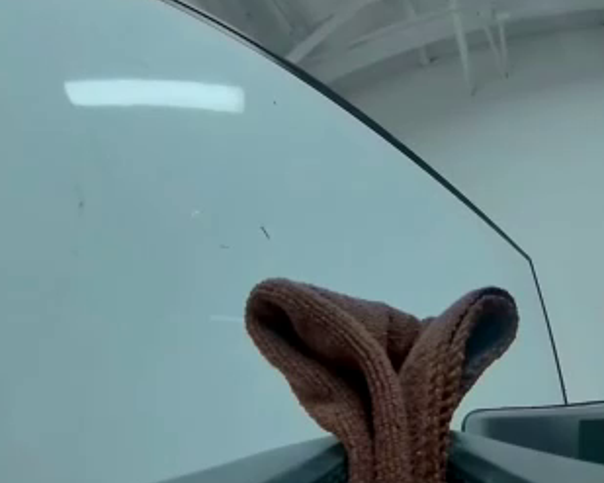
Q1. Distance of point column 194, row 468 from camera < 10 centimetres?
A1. nope

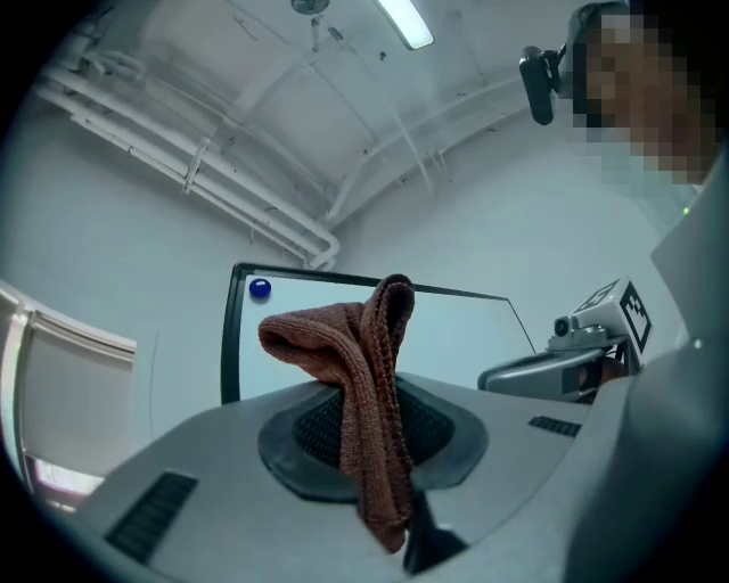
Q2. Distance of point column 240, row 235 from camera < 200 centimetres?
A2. yep

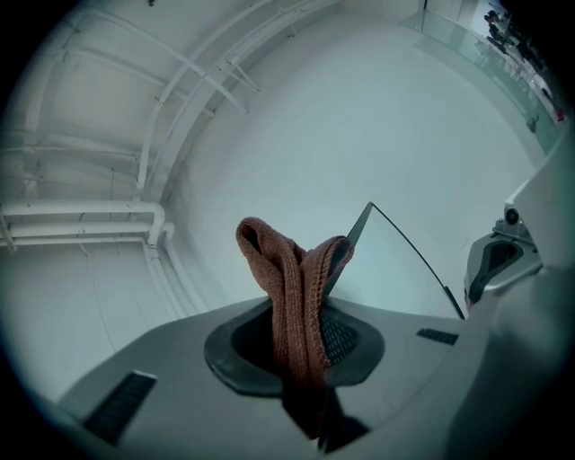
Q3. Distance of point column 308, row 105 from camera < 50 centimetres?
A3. nope

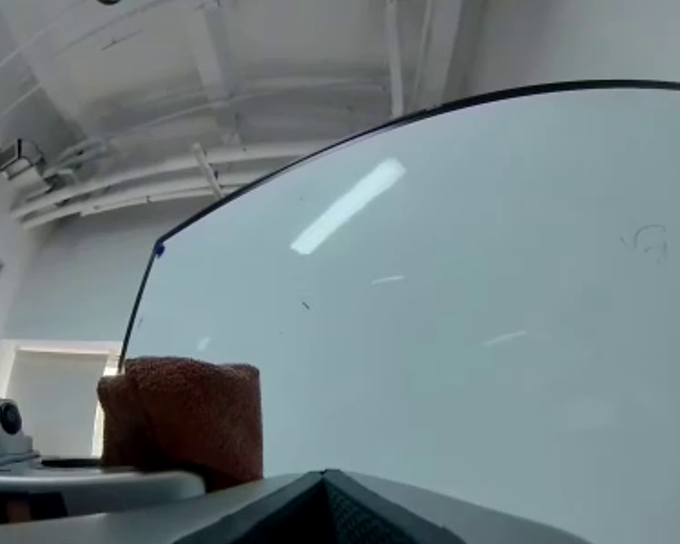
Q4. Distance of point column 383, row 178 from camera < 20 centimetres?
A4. nope

